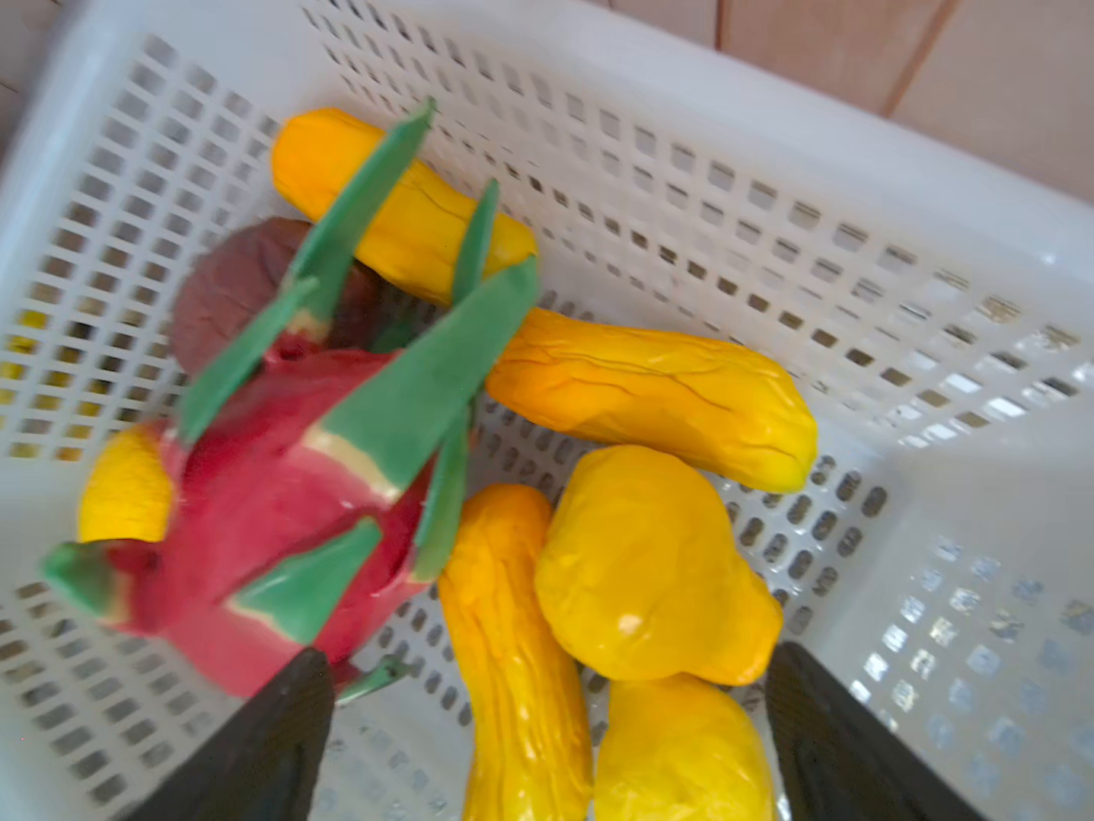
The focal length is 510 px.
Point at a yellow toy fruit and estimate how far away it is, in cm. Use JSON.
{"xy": [650, 592], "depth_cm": 14.2}
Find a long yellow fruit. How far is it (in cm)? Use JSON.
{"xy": [325, 145], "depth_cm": 19.8}
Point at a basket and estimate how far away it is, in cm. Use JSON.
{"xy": [1035, 557], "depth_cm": 12.9}
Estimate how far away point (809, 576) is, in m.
0.186
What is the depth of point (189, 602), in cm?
14.8
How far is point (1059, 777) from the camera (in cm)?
10.5
